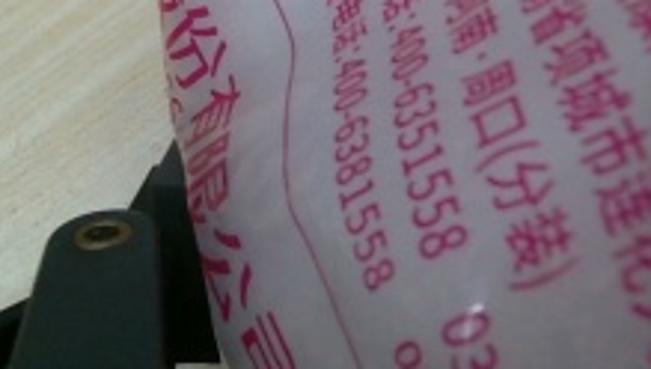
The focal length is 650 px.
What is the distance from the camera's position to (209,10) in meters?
0.085

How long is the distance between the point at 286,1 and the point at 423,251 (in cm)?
3.7

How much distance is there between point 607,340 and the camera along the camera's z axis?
0.048m

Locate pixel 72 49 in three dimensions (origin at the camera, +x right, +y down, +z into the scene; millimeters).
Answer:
(-50, -27, 127)

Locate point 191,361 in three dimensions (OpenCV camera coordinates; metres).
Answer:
(-0.018, 0.023, 0.088)

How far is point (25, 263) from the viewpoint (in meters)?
0.110

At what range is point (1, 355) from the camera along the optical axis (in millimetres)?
75

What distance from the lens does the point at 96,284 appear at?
0.243 ft

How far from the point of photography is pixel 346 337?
0.212ft

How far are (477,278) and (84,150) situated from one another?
86 millimetres

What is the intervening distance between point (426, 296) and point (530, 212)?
0.012 metres

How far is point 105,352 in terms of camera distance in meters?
0.065

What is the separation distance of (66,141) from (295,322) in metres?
0.069

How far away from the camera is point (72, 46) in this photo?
0.127 meters

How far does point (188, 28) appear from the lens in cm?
8.8

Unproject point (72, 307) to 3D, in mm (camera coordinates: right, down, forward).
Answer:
(-27, 13, 70)

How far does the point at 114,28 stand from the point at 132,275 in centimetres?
7.0
